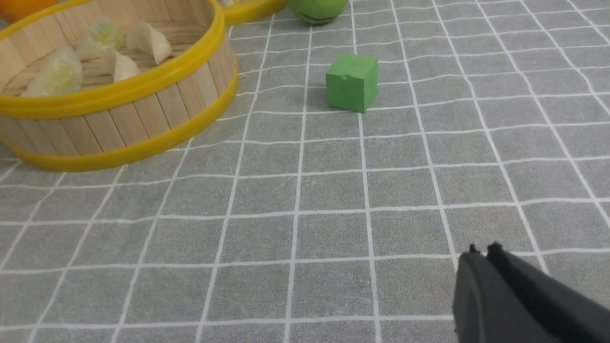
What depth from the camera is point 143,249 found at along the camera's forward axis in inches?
11.32

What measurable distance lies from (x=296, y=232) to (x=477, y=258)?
190 millimetres

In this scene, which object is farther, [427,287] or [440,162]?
[440,162]

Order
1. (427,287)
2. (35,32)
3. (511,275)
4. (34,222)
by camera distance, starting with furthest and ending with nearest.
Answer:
(35,32)
(34,222)
(427,287)
(511,275)

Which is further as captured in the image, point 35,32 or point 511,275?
point 35,32

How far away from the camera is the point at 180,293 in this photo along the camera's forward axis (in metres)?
0.261

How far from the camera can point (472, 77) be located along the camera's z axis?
396mm

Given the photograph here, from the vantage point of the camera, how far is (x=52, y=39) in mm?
430

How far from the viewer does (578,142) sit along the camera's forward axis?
0.321 metres

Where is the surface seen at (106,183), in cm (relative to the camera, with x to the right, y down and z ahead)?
(-16.4, 0.3, 34.2)

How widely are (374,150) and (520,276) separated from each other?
0.248 meters

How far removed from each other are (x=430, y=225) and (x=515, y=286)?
0.620 feet

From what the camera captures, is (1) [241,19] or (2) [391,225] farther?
(1) [241,19]

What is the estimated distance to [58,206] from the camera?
1.074ft

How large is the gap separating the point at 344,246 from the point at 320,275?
2.6cm

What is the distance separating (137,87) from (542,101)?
0.323 m

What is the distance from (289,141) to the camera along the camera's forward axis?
35.8cm

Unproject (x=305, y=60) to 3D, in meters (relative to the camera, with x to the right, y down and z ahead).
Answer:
(-0.009, -0.125, 0.451)

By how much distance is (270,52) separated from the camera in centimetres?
47.1

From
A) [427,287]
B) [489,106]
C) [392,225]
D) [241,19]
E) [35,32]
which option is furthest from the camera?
[241,19]

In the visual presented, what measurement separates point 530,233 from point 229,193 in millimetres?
203

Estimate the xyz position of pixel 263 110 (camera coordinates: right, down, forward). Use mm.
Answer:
(-46, -63, 394)

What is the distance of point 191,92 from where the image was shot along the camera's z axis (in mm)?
356
